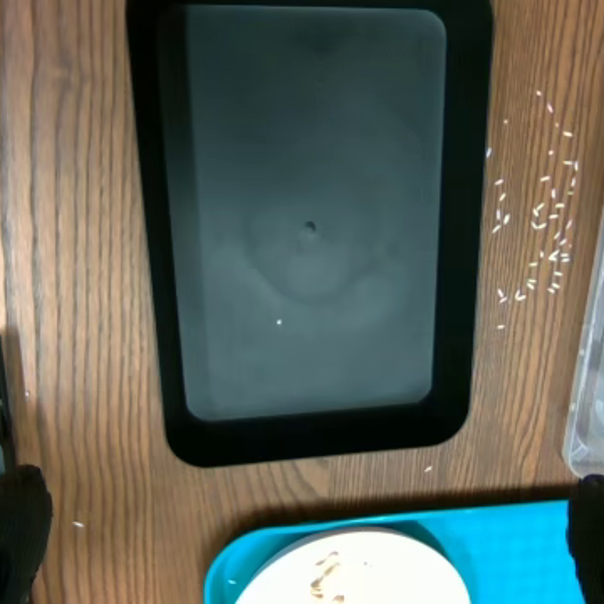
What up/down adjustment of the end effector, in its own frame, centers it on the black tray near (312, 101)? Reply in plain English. For the arm to point straight at the black tray near (312, 101), its up/down shift in the gripper's own frame is 3.9 cm up.
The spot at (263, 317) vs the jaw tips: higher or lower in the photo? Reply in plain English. In the photo, the spot at (263, 317) appears higher than the jaw tips.
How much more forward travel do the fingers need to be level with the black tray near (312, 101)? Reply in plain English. Along the gripper's pointing direction, the black tray near (312, 101) lies ahead of the fingertips by 26.4 cm.
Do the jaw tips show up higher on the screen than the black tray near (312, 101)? No.
